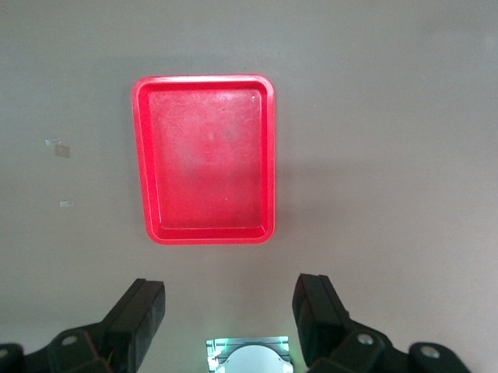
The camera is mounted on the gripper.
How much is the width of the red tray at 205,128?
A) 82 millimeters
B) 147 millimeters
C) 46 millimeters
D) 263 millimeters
D)
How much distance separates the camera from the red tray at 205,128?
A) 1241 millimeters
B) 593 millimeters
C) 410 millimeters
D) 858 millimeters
B)
